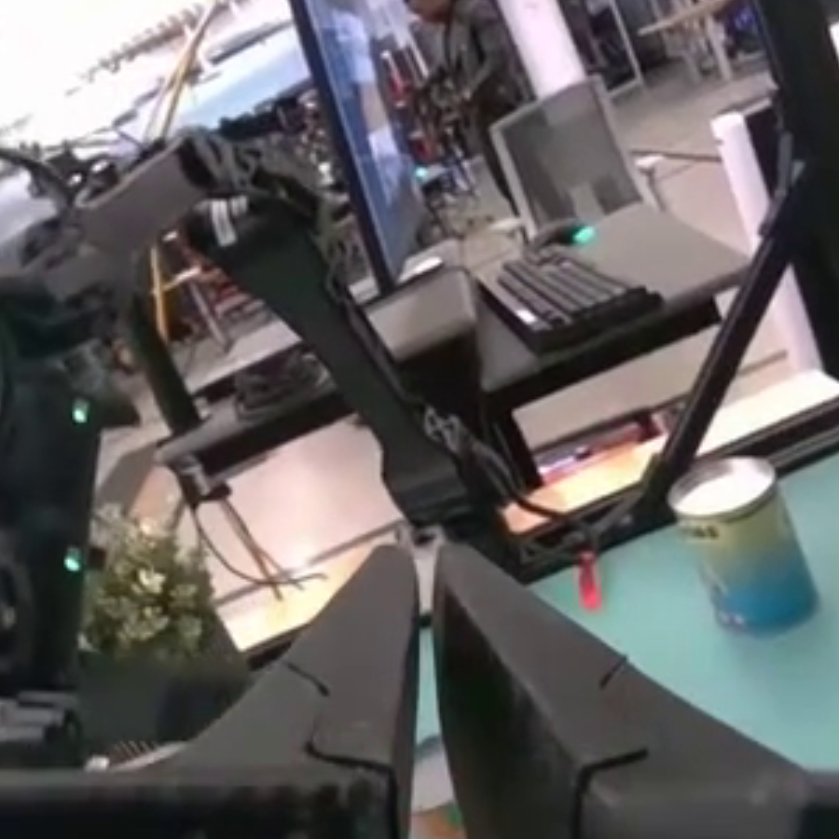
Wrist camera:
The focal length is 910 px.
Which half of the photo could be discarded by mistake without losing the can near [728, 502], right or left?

left

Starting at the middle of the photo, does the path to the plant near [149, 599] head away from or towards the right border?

away from

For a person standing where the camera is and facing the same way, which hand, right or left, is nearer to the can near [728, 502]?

right

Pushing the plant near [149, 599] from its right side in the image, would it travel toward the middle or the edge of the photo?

the edge

